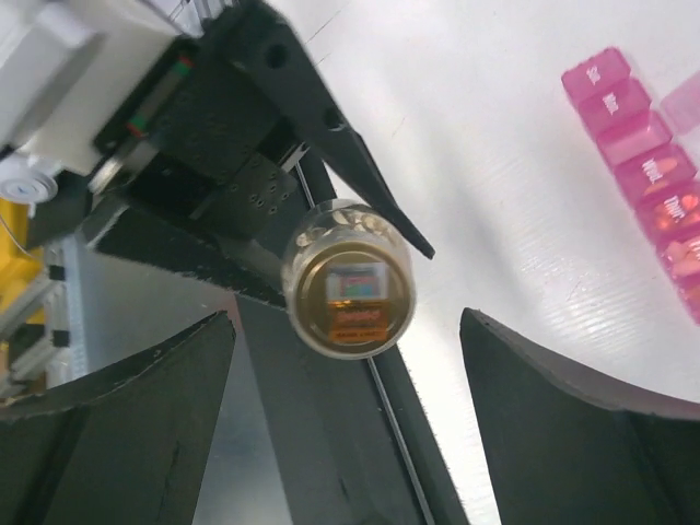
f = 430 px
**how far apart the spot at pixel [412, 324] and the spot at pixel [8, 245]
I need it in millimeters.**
Best guess: 2363 mm.

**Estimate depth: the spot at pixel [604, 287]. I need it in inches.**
The spot at pixel [604, 287] sits about 11.6 in away.

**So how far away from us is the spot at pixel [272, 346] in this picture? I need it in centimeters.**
Roughly 44.8 cm from the viewpoint.

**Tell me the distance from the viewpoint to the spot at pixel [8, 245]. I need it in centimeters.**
The camera is 201.4 cm from the spot at pixel [8, 245].

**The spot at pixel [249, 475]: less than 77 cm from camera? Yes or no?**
Yes.

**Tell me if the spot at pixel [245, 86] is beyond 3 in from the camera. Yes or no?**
Yes.

